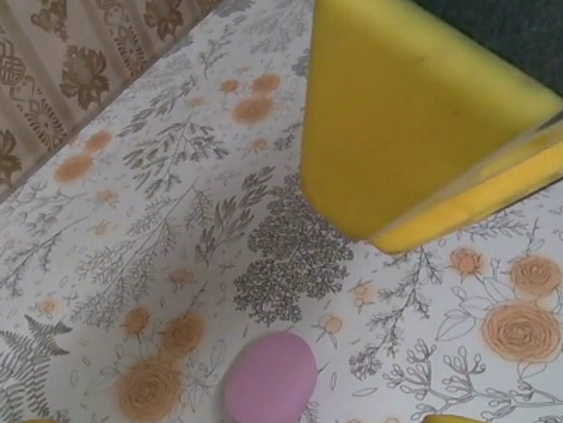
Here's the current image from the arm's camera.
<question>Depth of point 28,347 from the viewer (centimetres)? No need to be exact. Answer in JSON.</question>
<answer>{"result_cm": 37}</answer>
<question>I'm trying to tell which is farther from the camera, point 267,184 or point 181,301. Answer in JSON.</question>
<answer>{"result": "point 267,184"}</answer>
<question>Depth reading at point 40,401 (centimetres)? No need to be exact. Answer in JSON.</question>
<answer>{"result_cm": 34}</answer>
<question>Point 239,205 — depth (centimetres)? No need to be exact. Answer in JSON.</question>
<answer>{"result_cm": 43}</answer>
